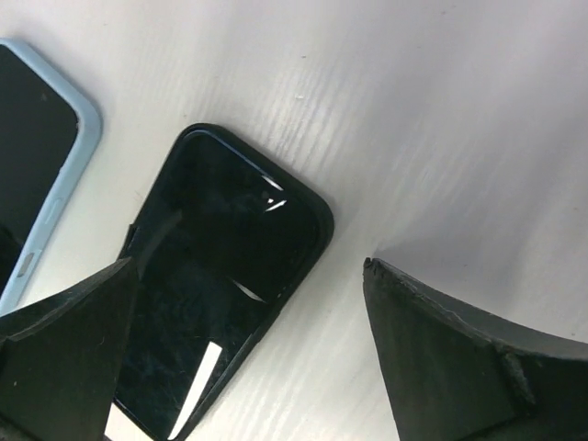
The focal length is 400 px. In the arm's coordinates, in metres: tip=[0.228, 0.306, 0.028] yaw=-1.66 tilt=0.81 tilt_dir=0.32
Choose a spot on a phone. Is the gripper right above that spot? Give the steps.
Phone: at (231, 229)
Spot straight below the gripper: (262, 258)
Error right in the image ~ -0.013 m
Error up in the image ~ 0.011 m
Image right, in the arm's axes = (cos(yaw), sin(yaw)) = (cos(-1.66), sin(-1.66)) = (-0.089, -0.996)
Image up, in the arm's axes = (-sin(yaw), cos(yaw)) = (0.996, -0.089)
Move = error right * image right + error up * image up = -0.013 * (-0.089, -0.996) + 0.011 * (0.996, -0.089) = (0.012, 0.012) m
Target = tip + move = (0.228, 0.306) + (0.012, 0.012) = (0.240, 0.318) m
Distance to move = sqrt(0.012**2 + 0.012**2) = 0.017 m
Lined up (within 0.02 m)? 0.017 < 0.02, so yes
